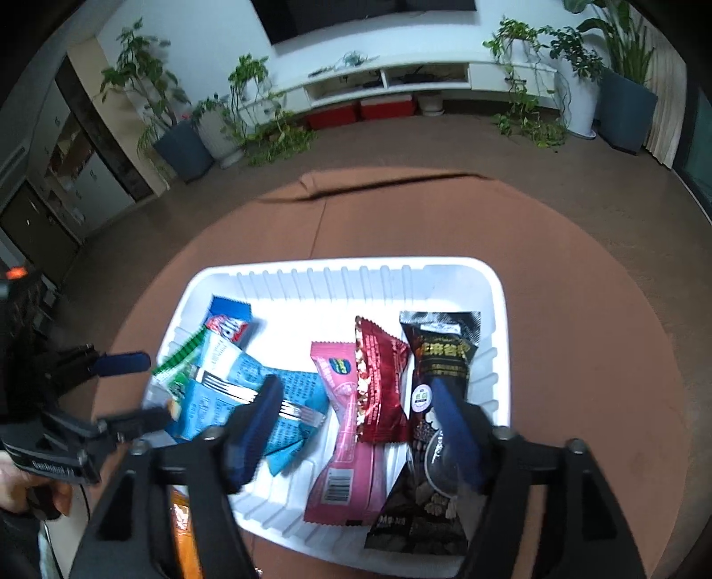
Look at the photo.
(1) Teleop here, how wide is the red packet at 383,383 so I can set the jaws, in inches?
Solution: 1.0in
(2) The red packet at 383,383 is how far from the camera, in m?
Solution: 0.144m
